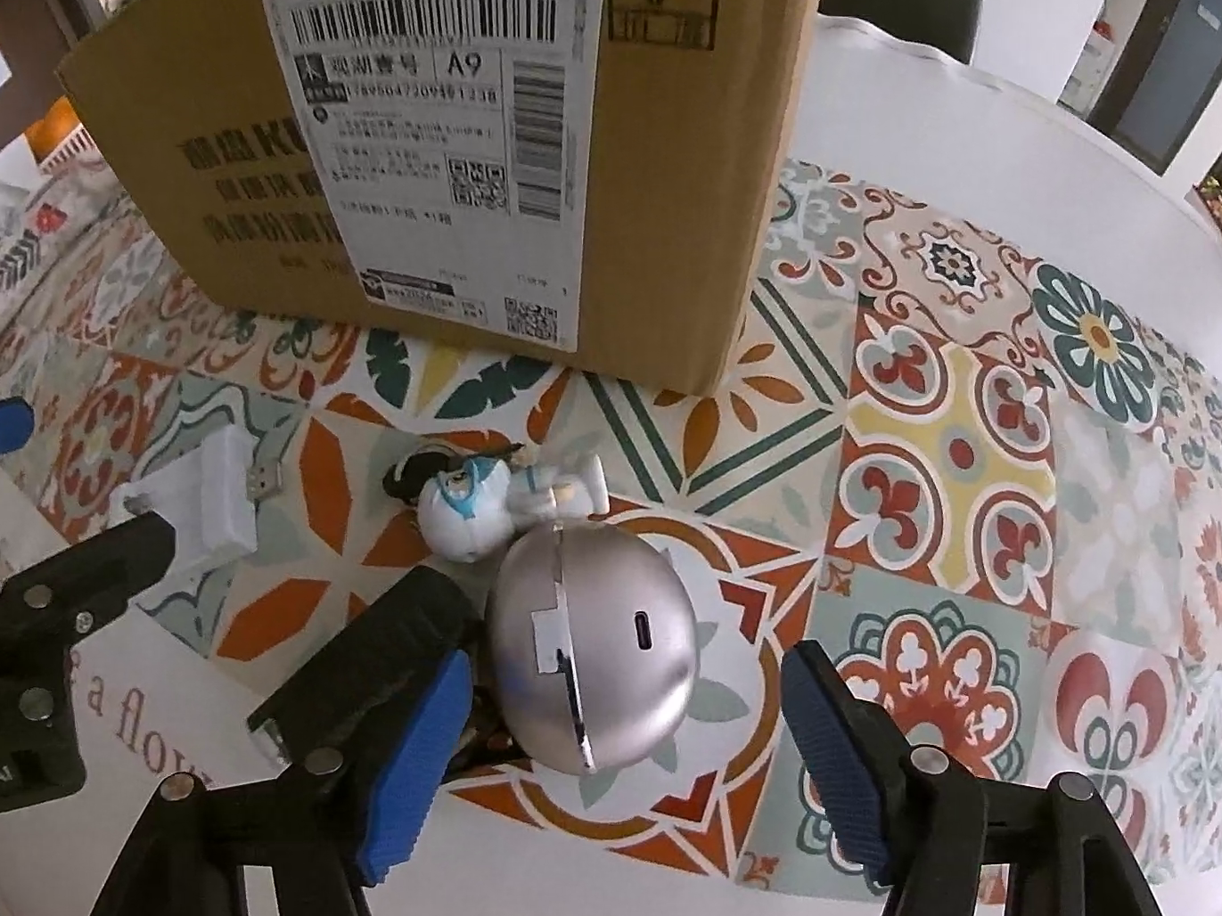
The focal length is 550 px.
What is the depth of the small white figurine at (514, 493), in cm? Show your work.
Physical span: about 5.0 cm
Opposite edges: (420, 528), (600, 462)
Apparent span = sqrt((600 - 420)^2 + (528 - 462)^2) = 192 px
Depth = focal length * physical span / apparent span = 550 * 5.0 / 192 = 14.3 cm
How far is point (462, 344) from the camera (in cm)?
17.6
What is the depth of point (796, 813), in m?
0.131
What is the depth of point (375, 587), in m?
0.155
